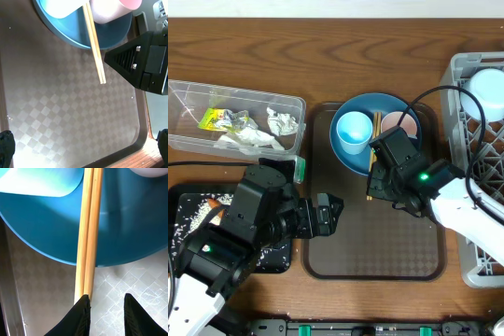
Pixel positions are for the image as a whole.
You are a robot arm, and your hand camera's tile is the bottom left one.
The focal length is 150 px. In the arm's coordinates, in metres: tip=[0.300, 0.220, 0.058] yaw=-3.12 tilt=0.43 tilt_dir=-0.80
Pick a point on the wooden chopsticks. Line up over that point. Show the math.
Wooden chopsticks: pixel (88, 238)
Spot straight below the gripper: (122, 277)
Error right in the picture ~ -0.015 m
Error up in the picture ~ 0.042 m
Picture right, in the arm's axes = (cos(yaw), sin(yaw)) = (cos(-3.12), sin(-3.12)) = (-1.000, -0.022)
Picture up, in the arm's axes = (-sin(yaw), cos(yaw)) = (0.022, -1.000)
Move = error right * picture right + error up * picture up = -0.015 * (-1.000, -0.022) + 0.042 * (0.022, -1.000) = (0.016, -0.042) m
Goal = tip + move = (0.300, 0.220) + (0.016, -0.042) = (0.316, 0.178) m
Length of the move = sqrt(0.016**2 + (-0.042)**2) = 0.045 m
Already lined up (within 0.02 m)? 0.045 >= 0.02, so no
